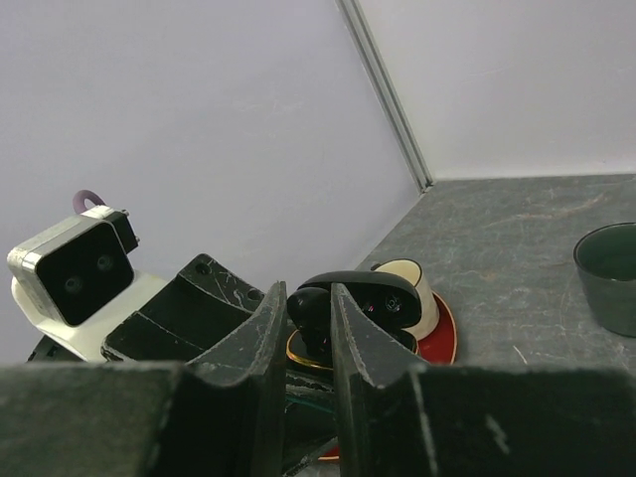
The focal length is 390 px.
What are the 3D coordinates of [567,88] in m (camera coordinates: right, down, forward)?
(0.403, -0.241, 0.615)

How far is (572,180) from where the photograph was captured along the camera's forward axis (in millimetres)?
654

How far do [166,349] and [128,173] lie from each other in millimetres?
493

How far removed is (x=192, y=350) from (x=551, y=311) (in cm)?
45.6

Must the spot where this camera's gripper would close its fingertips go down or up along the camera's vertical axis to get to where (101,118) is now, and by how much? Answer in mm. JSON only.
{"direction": "up", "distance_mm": 196}

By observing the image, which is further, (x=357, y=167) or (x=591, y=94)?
(x=357, y=167)

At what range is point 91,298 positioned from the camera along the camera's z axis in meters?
0.189

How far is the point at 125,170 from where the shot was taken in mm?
583

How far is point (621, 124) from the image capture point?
0.594 meters

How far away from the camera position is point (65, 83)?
0.528m

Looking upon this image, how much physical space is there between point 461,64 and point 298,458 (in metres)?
0.739

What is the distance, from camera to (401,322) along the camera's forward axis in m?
0.148

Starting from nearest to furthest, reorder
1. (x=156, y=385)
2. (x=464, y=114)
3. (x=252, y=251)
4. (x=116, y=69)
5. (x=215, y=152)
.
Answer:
(x=156, y=385), (x=116, y=69), (x=215, y=152), (x=252, y=251), (x=464, y=114)

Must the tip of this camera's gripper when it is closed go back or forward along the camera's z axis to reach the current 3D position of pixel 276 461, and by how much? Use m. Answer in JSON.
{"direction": "back", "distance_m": 0.073}

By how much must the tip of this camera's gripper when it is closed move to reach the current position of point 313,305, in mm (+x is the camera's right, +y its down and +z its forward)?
(1, 4, -1)

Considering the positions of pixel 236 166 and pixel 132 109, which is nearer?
pixel 132 109

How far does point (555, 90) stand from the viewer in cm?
62.9

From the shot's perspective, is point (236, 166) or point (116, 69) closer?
point (116, 69)

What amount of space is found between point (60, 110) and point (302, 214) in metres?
0.427

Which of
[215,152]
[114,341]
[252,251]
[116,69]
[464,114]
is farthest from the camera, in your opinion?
[464,114]

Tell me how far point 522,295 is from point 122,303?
0.489 m

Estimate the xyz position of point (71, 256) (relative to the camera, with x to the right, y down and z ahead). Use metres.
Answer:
(-0.114, 0.008, 0.179)

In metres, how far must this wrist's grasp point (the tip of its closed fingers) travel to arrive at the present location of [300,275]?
0.639

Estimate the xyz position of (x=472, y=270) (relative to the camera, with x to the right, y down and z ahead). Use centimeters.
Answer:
(24.1, 4.9, 59.7)

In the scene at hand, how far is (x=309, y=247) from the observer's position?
0.792m

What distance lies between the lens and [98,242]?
0.626 ft

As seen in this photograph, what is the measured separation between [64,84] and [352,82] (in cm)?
52.4
